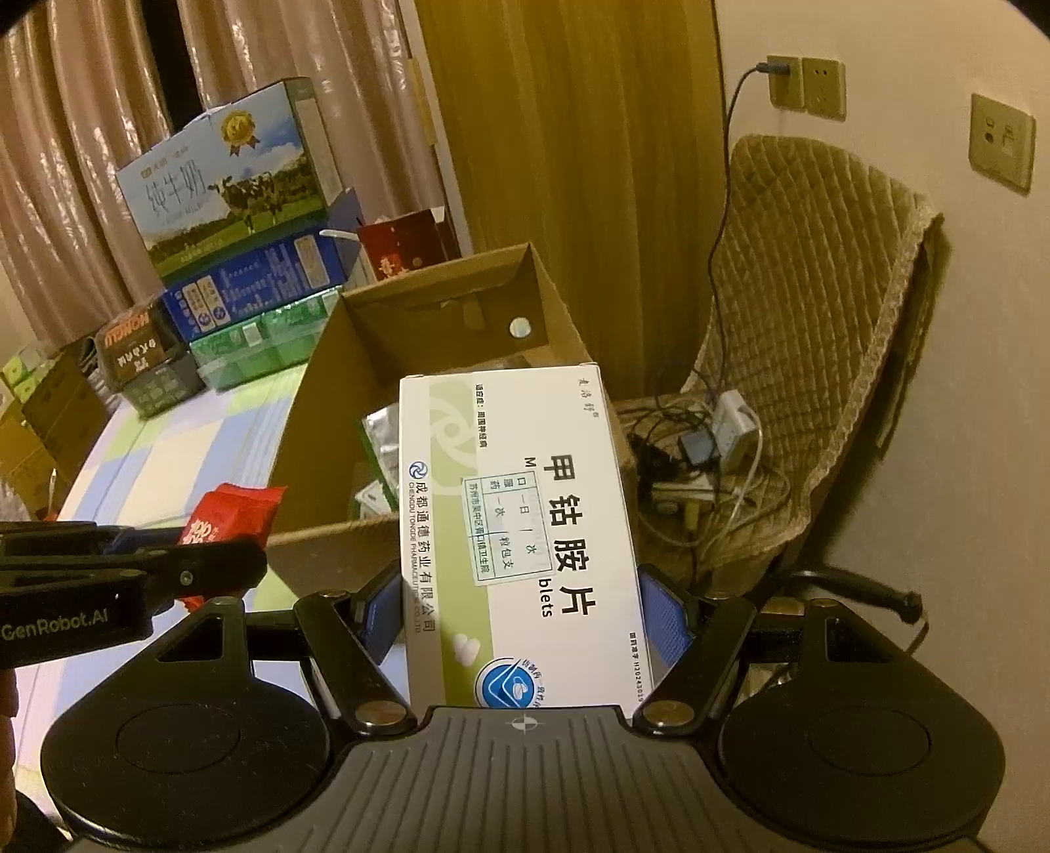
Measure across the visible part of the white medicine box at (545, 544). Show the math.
Actual size ≈ 6.4 cm
Edge pixels: (401, 553), (630, 539)
Size in pixels = √((630 − 401)² + (553 − 539)²) = 229 px
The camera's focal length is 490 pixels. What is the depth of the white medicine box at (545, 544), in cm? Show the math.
Depth = focal length × actual size ÷ size in pixels = 490 × 6.4 ÷ 229 = 13.7 cm
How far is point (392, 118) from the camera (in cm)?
125.4
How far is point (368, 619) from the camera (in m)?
0.10
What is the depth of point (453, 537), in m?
0.13
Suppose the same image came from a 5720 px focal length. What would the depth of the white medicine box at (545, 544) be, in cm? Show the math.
Depth = focal length × actual size ÷ size in pixels = 5720 × 6.4 ÷ 229 = 159.9 cm
